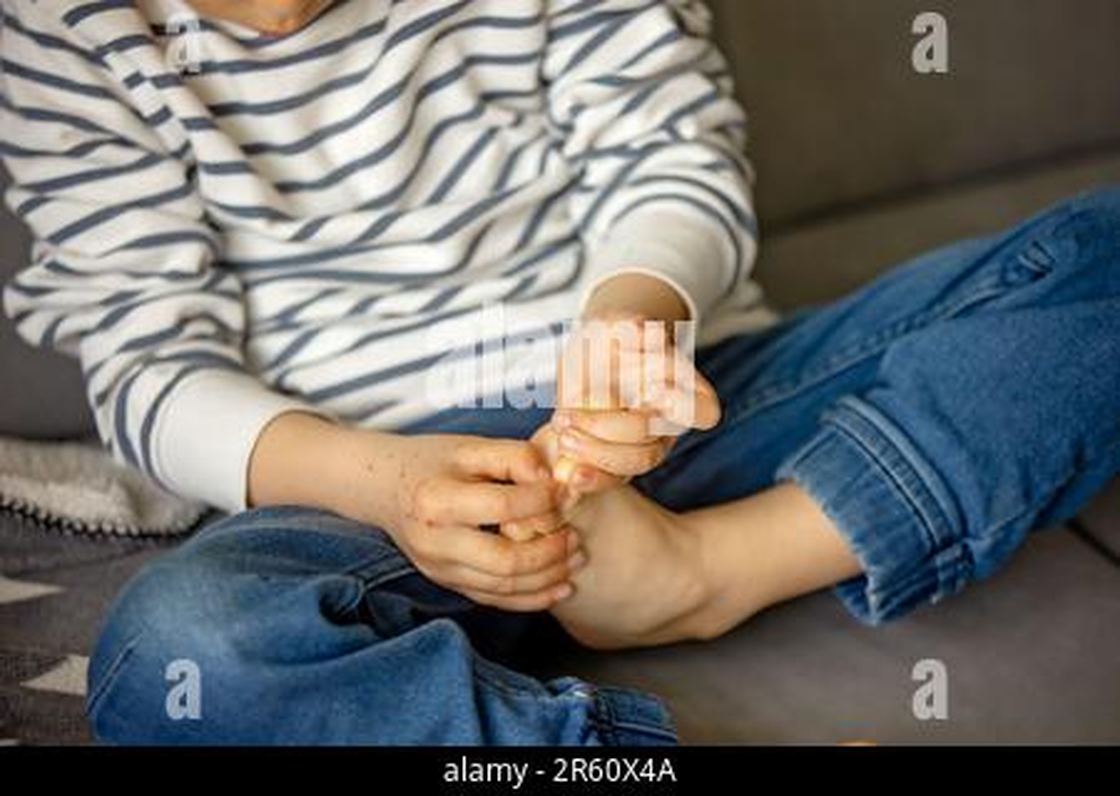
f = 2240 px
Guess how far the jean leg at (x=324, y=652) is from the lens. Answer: About 0.947 meters
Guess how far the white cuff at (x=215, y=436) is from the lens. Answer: About 1.057 meters
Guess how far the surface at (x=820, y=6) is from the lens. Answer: About 1.369 meters
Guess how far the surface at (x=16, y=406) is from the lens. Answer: About 1.181 meters
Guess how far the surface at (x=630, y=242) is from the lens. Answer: About 1.125 meters
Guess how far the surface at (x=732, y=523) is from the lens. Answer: About 1.075 meters
